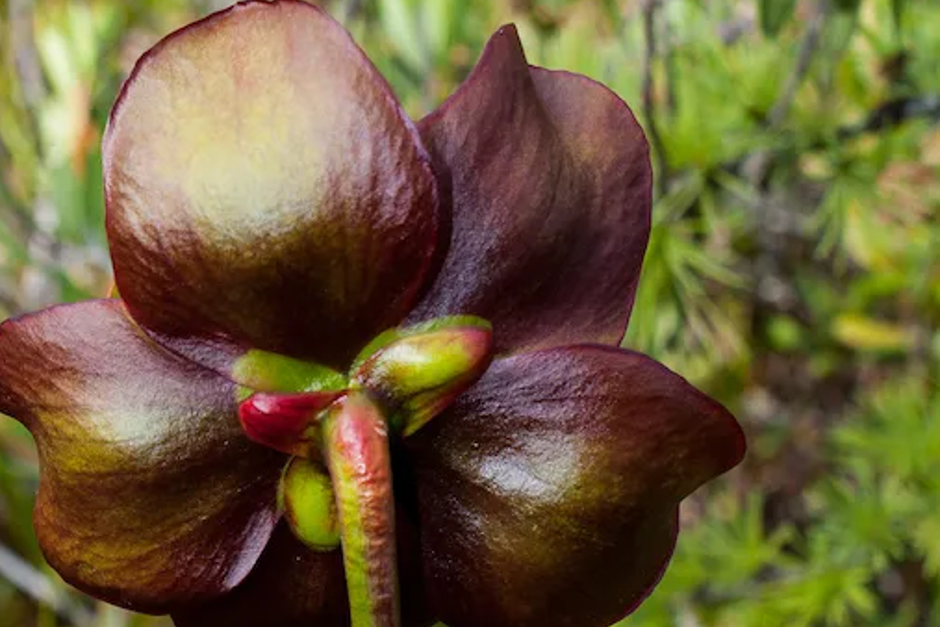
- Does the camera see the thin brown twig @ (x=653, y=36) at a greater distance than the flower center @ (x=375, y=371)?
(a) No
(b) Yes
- (b)
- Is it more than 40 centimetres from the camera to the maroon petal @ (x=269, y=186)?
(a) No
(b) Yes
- (a)
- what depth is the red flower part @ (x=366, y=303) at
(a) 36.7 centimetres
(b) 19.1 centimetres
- (b)
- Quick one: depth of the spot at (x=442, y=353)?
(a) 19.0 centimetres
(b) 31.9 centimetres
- (a)
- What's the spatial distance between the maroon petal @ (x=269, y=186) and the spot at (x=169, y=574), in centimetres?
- 3.2 centimetres
